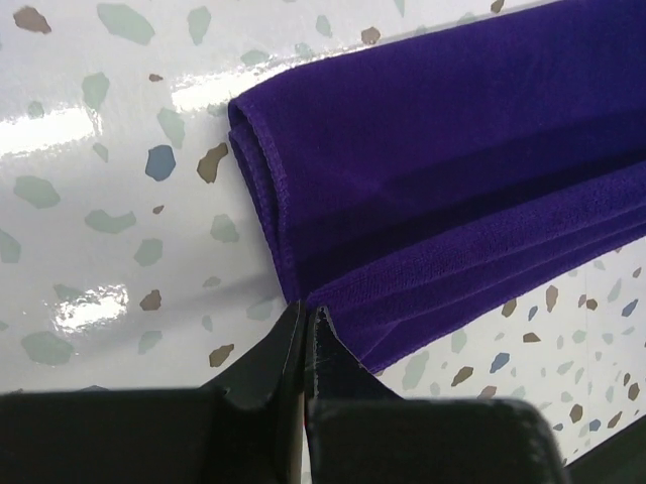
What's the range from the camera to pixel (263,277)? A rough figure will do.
~0.20 metres
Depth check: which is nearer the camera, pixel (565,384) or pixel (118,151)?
Pixel (118,151)
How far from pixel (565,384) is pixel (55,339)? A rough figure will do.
~0.35 metres
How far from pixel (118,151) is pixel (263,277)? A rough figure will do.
~0.09 metres
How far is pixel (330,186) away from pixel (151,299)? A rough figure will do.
~0.10 metres
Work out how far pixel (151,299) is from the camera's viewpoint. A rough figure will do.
~0.18 metres
